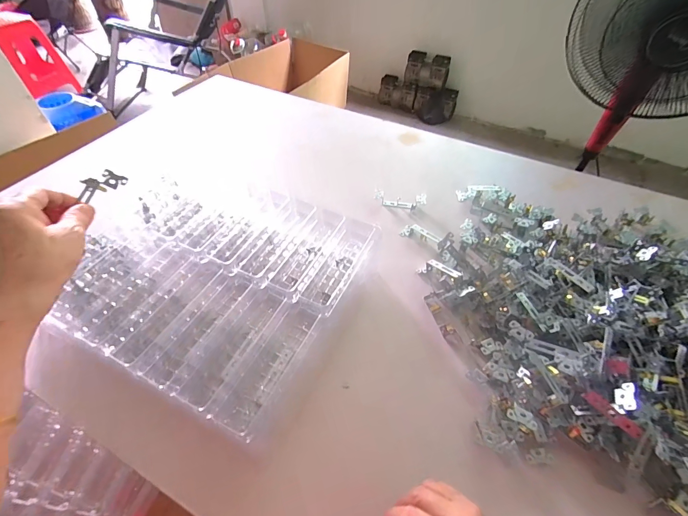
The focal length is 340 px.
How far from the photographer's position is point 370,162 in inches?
31.81

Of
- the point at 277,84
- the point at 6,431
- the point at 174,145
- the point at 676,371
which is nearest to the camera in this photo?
the point at 6,431

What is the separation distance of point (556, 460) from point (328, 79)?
2.213 m

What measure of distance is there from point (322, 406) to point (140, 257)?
359 millimetres

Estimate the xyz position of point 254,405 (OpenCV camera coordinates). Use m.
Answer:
(-0.099, 0.165, 0.378)

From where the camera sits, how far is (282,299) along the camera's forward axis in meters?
0.461

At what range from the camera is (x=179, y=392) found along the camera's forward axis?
37.9 centimetres

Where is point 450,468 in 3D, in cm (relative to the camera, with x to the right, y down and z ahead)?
(13.4, 26.6, 42.7)

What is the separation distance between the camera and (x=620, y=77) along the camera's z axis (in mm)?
903

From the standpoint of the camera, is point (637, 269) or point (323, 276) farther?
point (637, 269)

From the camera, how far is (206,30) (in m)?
2.293

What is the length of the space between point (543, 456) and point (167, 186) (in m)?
0.713

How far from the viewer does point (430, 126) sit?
2.691 m

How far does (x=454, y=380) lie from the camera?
477 millimetres

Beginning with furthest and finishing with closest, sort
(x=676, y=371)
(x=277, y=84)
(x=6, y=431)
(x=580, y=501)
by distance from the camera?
(x=277, y=84), (x=676, y=371), (x=580, y=501), (x=6, y=431)

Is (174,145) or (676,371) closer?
(676,371)

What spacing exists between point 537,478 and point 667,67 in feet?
3.181

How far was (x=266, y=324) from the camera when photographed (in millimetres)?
443

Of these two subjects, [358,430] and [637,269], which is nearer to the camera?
[358,430]

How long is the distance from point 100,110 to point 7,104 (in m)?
0.479

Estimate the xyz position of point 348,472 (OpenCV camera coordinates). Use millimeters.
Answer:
(6, 266, 421)

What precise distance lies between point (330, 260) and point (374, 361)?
0.163 metres

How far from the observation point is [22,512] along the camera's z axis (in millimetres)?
542
